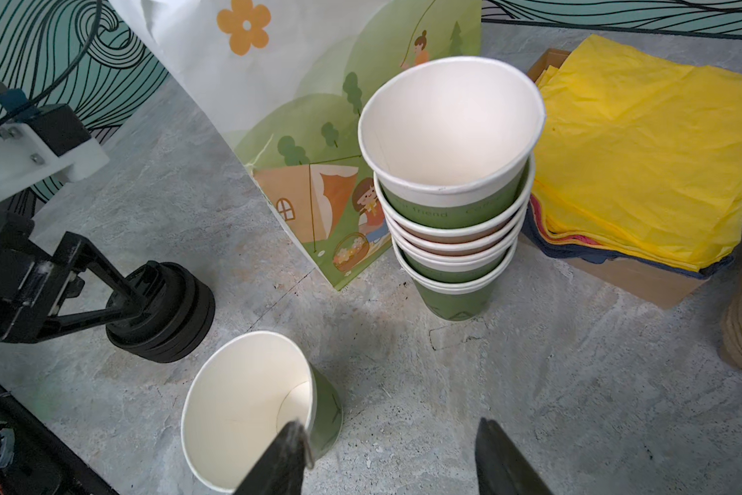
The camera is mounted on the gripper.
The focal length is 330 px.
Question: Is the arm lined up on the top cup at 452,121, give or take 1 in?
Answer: No

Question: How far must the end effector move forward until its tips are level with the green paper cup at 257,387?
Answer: ~13.7 cm

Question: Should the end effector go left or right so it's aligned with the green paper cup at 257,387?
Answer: Left

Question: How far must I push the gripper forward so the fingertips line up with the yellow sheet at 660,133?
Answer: ~27.6 cm

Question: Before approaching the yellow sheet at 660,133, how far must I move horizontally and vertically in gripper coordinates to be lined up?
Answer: Right by 26.6 cm; up by 3.7 cm

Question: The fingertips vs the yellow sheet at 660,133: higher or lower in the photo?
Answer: Lower

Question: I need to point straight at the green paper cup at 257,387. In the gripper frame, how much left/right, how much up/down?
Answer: Left by 10.7 cm; down by 13.2 cm

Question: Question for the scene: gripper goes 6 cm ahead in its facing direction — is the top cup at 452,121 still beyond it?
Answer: Yes

